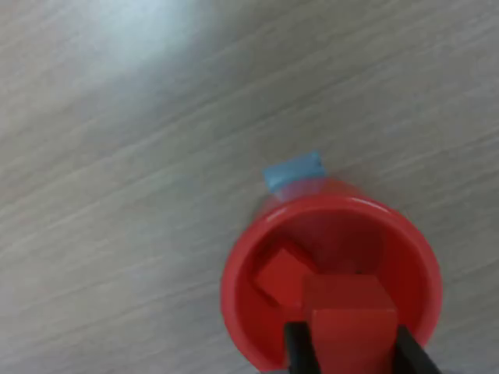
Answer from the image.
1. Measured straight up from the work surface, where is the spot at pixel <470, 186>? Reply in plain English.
Its height is 0.0cm.
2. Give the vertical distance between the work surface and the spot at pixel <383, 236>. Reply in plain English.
Its height is 1.5cm.
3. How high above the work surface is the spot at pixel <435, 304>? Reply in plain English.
Its height is 7.5cm.
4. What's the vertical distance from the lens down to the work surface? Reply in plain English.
The camera is at 26.7cm.
